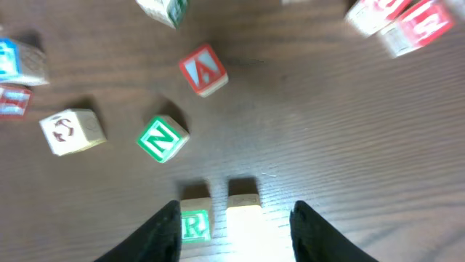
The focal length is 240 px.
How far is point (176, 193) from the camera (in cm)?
22.8
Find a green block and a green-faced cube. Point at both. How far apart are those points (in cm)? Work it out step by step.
Green block: pixel (194, 218), depth ≈ 19.8 cm
Green-faced cube: pixel (163, 137), depth ≈ 19.5 cm
Offset in the image plane ≈ 7.2 cm
Depth offset = 19.8 − 19.5 = 0.3 cm
Distance = √(offset in the image plane² + depth offset²) = √(7.2² + 0.3²) = 7.2 cm
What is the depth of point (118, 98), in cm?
22.3
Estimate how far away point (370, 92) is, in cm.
21.7
